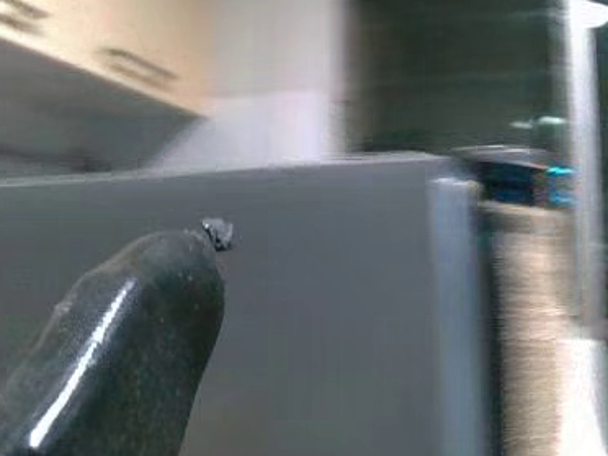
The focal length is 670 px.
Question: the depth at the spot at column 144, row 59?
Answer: approx. 957 mm

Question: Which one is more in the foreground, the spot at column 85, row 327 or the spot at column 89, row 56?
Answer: the spot at column 85, row 327

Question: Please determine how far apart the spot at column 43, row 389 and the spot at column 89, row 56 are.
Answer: approx. 885 mm

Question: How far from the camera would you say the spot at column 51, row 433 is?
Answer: approx. 61 mm

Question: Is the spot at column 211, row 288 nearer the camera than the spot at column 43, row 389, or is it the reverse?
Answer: the spot at column 43, row 389

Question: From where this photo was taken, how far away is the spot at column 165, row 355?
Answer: approx. 80 mm

